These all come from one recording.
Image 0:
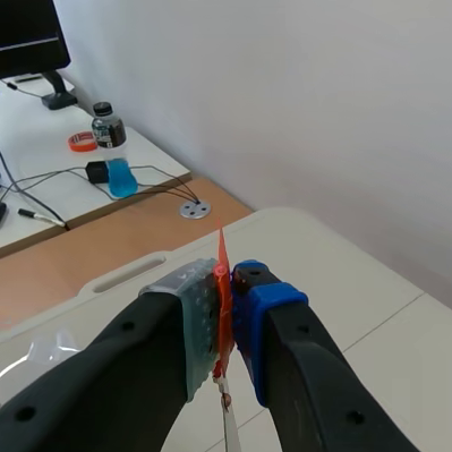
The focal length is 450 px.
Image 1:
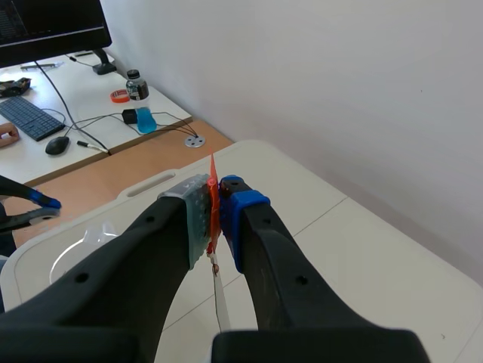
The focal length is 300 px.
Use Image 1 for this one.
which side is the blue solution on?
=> left
